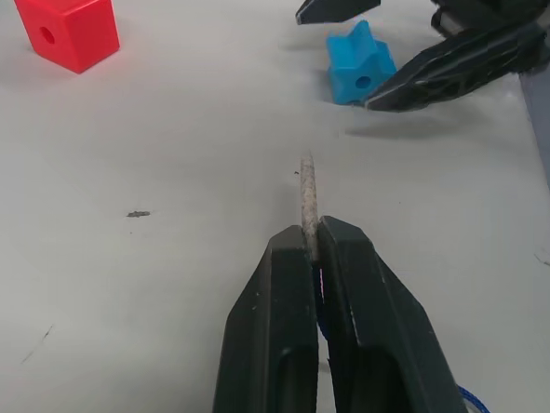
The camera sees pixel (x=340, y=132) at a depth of 0.18 m.
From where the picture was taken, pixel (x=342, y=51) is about 0.18 m away.
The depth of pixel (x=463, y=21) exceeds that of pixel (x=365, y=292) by 0.10 m.
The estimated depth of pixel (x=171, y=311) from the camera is 0.12 m.
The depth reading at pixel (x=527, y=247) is 0.16 m.
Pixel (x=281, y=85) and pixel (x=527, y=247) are 0.14 m apart.
